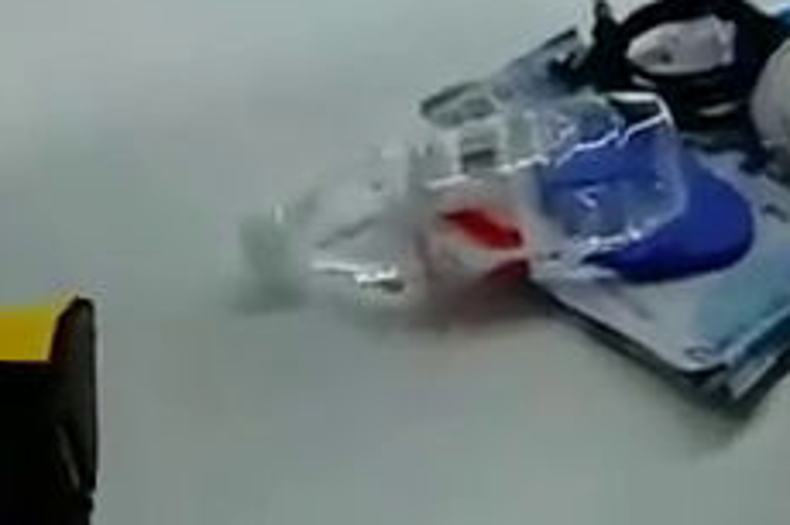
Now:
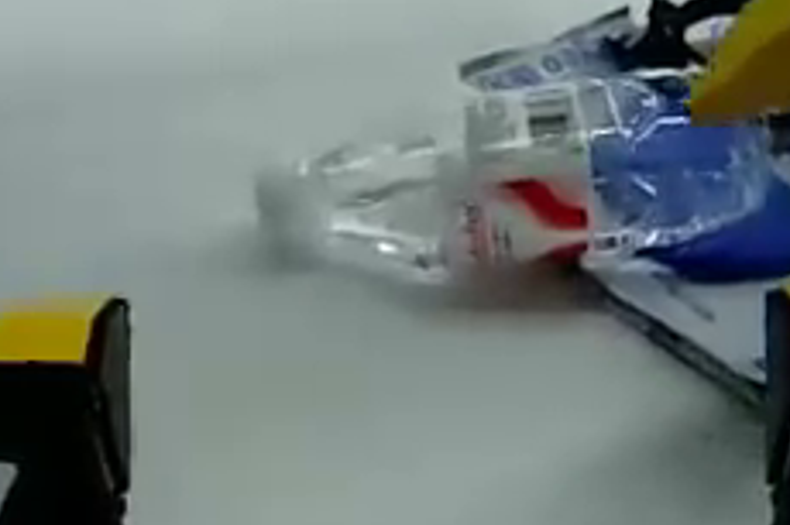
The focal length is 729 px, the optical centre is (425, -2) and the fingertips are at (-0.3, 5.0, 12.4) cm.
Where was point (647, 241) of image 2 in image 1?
[589, 250]
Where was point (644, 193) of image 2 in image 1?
[584, 207]
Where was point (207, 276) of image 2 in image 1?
[207, 315]
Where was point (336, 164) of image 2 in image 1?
[311, 207]
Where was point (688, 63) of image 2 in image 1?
[631, 78]
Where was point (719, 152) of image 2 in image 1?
[644, 164]
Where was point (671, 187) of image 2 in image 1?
[609, 197]
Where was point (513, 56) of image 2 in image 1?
[468, 88]
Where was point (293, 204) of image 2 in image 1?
[276, 246]
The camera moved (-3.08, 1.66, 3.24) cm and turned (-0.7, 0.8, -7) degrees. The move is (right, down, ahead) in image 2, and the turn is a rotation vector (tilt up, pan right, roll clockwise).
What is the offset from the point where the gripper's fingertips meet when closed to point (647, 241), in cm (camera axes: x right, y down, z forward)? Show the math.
In image 1: (589, 250)
Lens distortion: too large to triangulate
Estimated depth ≈ 24.0 cm
Right of the camera ≈ 7.9 cm
Down from the camera ≈ 8.6 cm
From the fingertips = (right, down, depth) - fingertips = (7.9, 8.6, 24.0) - (-0.3, 5.0, 12.4) = (8.2, 3.6, 11.6) cm
Between the fingers? no
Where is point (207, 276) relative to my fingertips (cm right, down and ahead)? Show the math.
In image 1: (207, 315)
Lens distortion: too large to triangulate
Estimated depth ≈ 24.1 cm
Right of the camera ≈ -7.8 cm
Down from the camera ≈ 10.0 cm
From the fingertips = (right, down, depth) - fingertips = (-7.8, 10.0, 24.1) - (-0.3, 5.0, 12.4) = (-7.5, 5.0, 11.7) cm
Between the fingers? no
